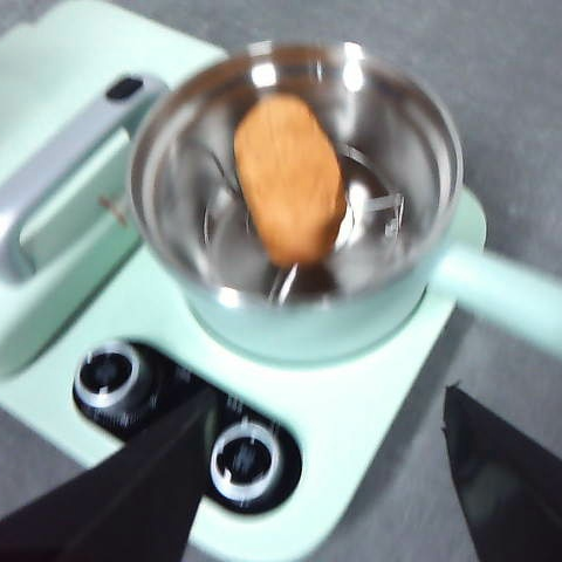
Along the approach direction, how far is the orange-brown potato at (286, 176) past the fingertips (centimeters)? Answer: 14.4 cm.
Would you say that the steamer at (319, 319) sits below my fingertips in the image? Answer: No.
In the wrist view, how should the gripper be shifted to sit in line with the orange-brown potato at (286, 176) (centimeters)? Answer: Left 2.0 cm, up 2.8 cm.
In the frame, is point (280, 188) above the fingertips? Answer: Yes.
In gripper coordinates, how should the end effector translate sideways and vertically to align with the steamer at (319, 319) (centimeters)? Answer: Left 0.4 cm, down 2.6 cm.
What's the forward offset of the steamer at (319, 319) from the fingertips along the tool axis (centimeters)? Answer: 10.1 cm.
